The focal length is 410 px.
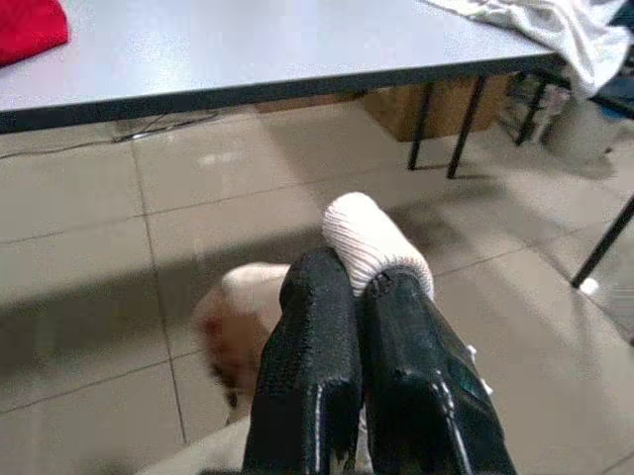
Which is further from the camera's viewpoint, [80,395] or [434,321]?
[80,395]

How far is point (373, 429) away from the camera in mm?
65

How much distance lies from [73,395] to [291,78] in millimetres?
824

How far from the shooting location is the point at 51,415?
82.7 centimetres

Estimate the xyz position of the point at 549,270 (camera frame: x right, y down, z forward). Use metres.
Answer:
(0.632, 0.095, 1.107)

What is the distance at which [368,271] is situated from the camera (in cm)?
7.8

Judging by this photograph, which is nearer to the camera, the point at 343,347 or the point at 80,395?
the point at 343,347

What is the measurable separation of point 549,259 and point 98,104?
1.163 metres

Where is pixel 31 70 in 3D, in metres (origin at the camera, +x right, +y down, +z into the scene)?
(-0.280, -0.161, 0.389)

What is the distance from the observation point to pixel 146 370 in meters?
0.892

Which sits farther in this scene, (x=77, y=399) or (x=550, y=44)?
(x=77, y=399)

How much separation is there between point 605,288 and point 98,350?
1.287 metres

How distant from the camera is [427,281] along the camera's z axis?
3.32 inches

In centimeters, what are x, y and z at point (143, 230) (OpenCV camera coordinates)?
(-50.8, -1.8, 115.4)

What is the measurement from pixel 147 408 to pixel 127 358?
0.420 ft

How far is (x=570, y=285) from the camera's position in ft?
3.522

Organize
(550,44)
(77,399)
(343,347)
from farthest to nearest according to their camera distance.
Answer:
1. (77,399)
2. (550,44)
3. (343,347)

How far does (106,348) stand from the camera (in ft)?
3.013

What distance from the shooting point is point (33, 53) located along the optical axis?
396 millimetres

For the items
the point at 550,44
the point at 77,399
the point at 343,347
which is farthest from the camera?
the point at 77,399

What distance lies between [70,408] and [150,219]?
54.1cm

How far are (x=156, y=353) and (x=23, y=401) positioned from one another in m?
0.269

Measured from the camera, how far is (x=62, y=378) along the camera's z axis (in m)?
0.871
